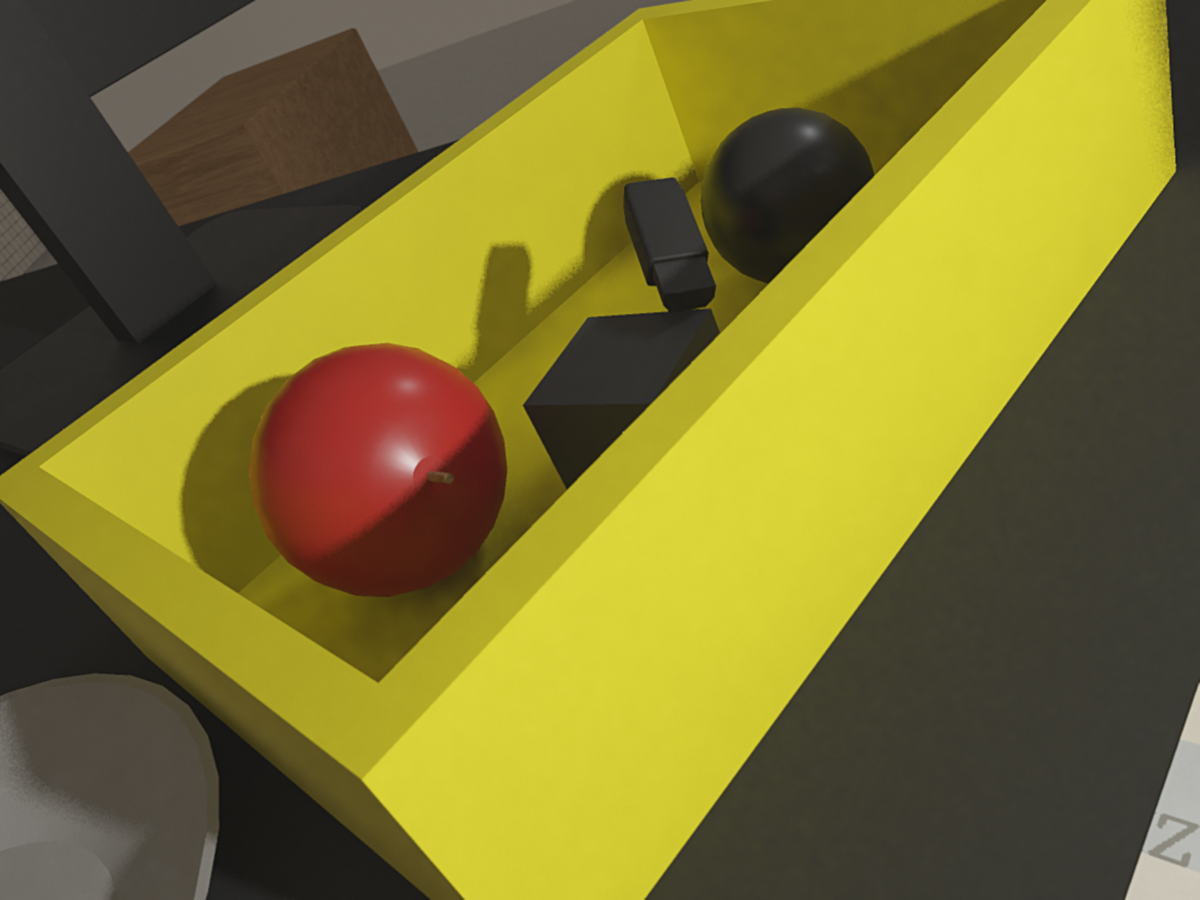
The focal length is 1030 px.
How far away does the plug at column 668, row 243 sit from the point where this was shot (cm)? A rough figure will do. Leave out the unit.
29
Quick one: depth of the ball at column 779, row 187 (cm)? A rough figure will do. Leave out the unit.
31
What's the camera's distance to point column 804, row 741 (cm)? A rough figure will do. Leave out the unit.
22
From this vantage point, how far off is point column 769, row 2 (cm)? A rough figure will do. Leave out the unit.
37
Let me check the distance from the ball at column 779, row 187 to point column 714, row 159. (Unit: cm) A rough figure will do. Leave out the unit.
3
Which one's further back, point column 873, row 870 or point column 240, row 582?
point column 240, row 582
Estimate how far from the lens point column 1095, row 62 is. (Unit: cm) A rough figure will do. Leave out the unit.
27
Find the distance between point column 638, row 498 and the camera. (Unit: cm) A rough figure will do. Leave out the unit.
18
